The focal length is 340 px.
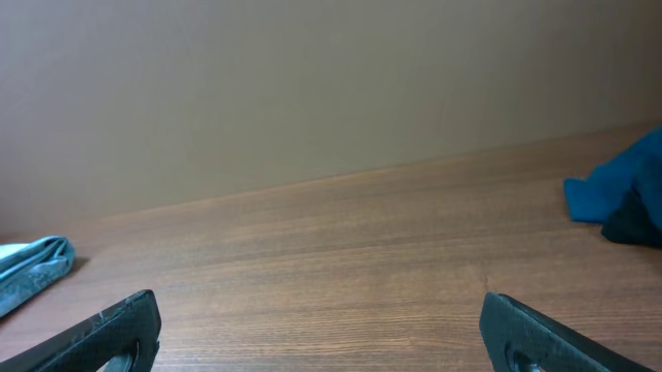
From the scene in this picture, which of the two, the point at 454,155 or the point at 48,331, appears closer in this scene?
the point at 48,331

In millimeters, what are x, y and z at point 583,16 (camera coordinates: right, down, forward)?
(354, -233, 459)

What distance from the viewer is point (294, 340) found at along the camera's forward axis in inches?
12.56

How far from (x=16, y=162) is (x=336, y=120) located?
27.65 inches

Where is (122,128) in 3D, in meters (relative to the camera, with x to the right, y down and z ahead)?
(-0.394, -0.108, 0.640)

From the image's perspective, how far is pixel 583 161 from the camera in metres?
0.467

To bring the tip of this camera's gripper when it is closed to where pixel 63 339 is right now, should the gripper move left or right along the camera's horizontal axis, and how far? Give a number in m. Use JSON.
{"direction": "left", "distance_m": 0.051}

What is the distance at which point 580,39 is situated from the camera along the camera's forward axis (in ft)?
1.555

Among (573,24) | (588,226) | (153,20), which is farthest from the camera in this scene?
(153,20)

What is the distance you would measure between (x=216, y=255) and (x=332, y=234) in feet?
0.569

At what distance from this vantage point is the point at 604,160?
1.500 feet

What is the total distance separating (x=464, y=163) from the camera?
0.549 meters

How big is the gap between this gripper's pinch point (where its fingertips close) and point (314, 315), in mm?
265

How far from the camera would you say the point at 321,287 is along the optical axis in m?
0.376

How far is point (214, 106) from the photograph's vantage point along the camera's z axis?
0.595 m

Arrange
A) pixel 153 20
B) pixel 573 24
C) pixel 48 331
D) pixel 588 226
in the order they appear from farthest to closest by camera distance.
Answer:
pixel 153 20
pixel 573 24
pixel 48 331
pixel 588 226

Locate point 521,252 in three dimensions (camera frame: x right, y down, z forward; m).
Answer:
(0.201, 0.071, 0.346)

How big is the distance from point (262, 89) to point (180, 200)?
315 mm

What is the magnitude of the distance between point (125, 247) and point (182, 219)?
0.104 meters

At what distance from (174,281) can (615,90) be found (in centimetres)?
70.1

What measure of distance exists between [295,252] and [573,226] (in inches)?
12.79

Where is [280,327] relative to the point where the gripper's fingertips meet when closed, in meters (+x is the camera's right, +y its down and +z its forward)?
(-0.047, 0.109, 0.243)

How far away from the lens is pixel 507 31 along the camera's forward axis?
481mm

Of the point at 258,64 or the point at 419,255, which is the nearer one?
the point at 419,255

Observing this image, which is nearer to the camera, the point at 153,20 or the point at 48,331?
the point at 48,331

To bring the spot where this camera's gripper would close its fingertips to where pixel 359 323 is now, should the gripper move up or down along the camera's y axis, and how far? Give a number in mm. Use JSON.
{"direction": "down", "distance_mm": 97}

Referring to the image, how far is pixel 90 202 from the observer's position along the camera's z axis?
2.444ft
